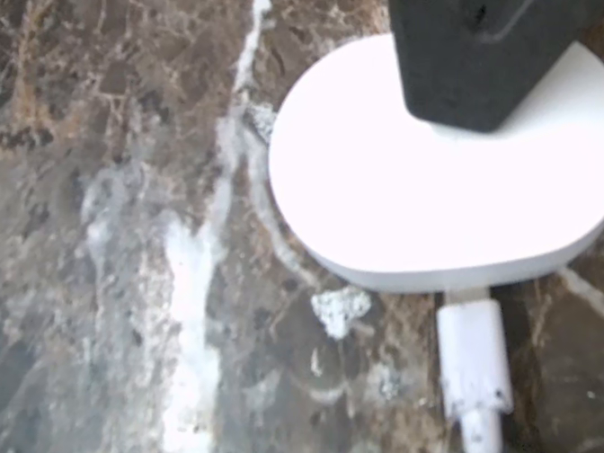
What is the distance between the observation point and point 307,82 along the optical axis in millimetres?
105

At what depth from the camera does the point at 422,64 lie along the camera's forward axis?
82 mm

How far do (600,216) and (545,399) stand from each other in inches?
1.34

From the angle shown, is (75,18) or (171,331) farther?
(75,18)

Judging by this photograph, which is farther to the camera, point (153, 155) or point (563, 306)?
point (153, 155)

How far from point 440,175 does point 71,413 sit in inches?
3.02

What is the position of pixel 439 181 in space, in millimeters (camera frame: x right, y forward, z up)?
(21, 92, 6)

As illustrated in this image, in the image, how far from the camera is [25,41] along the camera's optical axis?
0.154 meters

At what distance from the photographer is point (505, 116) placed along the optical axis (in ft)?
0.283

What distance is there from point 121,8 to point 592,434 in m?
0.130

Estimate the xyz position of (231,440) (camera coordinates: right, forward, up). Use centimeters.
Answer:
(-1.0, 11.6, -3.3)

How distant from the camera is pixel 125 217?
0.441 feet

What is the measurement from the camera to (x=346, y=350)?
0.115 metres

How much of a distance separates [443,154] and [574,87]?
0.99 inches

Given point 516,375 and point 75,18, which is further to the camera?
point 75,18

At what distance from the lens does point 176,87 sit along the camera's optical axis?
5.53 inches

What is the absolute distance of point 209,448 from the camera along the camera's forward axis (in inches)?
4.61

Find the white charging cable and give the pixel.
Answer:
[472,356]

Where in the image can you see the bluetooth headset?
[448, 190]
